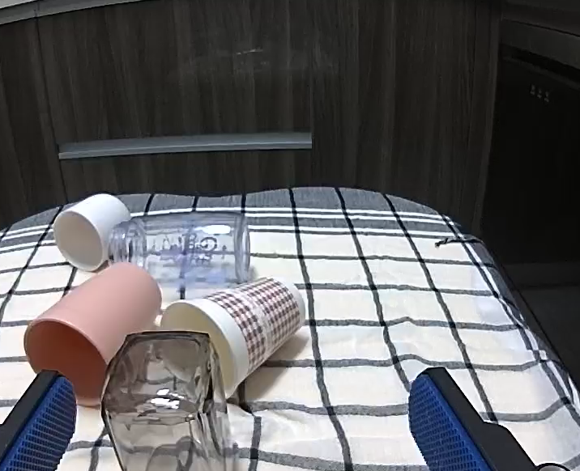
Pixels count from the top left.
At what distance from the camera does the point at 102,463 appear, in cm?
Somewhere near 27.7 cm.
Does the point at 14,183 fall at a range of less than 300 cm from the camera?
Yep
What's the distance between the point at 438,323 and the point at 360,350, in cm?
7.8 cm or so.
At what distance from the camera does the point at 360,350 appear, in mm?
The depth is 382 mm.
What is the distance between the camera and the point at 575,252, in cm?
Roughly 71.6 cm.
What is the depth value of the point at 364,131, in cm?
It's 107.7 cm away.
